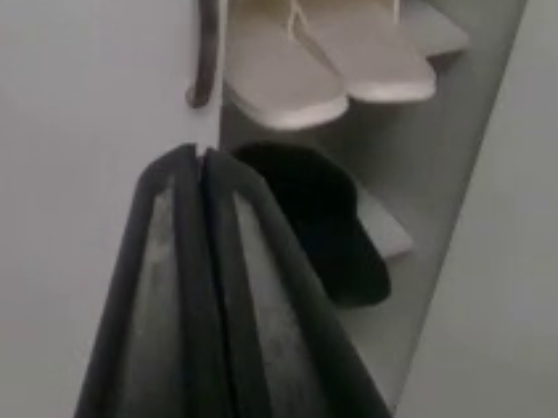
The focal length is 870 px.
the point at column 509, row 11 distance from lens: 65.0 cm.
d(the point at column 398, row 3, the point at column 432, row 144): 14.1 cm.
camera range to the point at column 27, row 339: 54.3 cm.
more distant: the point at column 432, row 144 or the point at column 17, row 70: The point at column 432, row 144.
